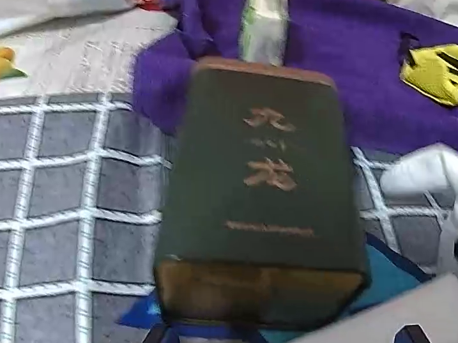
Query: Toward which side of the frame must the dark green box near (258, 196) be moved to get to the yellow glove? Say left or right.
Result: right
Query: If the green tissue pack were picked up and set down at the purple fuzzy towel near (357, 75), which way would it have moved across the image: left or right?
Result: right
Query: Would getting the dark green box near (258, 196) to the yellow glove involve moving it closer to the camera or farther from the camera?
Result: farther
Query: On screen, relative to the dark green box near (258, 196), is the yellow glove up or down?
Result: up
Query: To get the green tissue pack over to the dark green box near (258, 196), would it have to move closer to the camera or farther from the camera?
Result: closer
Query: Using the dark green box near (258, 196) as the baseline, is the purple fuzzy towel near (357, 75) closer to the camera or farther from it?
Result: farther
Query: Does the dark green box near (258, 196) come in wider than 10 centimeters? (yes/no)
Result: No.
